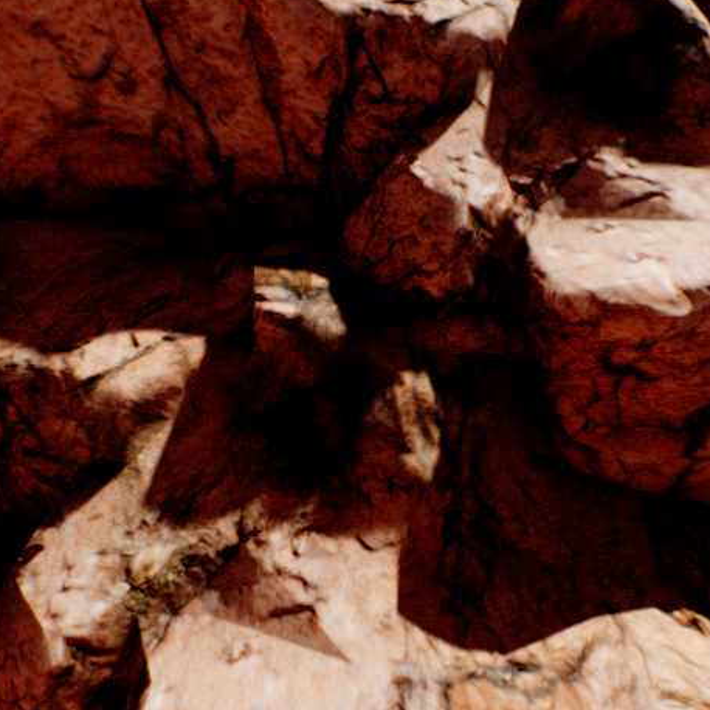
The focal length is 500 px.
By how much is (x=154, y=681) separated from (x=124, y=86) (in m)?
19.4

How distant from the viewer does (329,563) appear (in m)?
13.1

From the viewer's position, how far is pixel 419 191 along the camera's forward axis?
15305 mm

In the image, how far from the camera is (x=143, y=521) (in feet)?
45.0

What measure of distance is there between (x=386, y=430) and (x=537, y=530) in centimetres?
499

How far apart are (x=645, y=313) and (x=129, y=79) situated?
18.9m

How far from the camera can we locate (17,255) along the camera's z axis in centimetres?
1697

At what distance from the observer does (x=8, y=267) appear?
16573 mm

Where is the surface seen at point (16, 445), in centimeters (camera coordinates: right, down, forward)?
(-1031, 280, 1520)

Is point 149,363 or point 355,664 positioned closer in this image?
point 355,664

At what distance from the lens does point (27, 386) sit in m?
14.9

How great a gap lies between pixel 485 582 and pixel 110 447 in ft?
36.3

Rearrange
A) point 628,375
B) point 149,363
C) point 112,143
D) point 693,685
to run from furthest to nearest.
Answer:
point 112,143, point 149,363, point 628,375, point 693,685

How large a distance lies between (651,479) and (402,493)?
7648 millimetres

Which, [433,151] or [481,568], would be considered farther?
[433,151]

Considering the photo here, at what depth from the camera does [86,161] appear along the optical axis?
19.4 meters

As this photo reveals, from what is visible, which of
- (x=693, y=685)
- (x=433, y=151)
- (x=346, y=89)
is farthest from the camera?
(x=346, y=89)

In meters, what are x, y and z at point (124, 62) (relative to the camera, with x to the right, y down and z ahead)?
(-8.19, -10.38, 18.34)

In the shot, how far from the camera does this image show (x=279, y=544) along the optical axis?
44.1ft

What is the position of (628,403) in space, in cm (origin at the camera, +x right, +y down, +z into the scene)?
(794, 144, 1419)

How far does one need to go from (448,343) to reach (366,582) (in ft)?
24.0

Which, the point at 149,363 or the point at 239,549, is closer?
the point at 239,549

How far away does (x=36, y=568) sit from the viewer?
13.0 m
